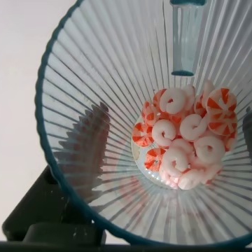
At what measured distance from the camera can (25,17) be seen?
0.372 m

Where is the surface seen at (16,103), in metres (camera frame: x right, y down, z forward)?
(-0.185, -0.038, 0.410)

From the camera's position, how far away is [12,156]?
17.07 inches

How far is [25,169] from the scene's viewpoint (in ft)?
1.414

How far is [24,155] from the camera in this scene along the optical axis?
0.424m

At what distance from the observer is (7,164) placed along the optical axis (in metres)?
0.440

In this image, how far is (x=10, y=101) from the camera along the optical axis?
413mm

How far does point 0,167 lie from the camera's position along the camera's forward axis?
445mm

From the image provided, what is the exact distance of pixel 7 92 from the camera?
1.347ft
